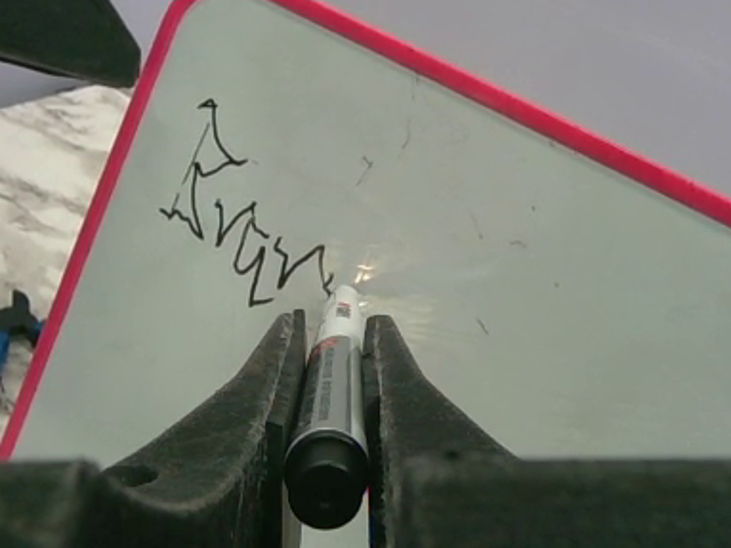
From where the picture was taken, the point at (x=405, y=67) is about 20.0 centimetres away.
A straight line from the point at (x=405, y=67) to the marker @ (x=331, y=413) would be 12.4 centimetres long.
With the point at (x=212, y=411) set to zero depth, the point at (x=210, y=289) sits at 13.4 centimetres.
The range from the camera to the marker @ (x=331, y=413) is 10.2 centimetres.
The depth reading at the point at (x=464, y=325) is 20.2 centimetres.
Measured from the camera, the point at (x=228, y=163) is 22.4 centimetres away.
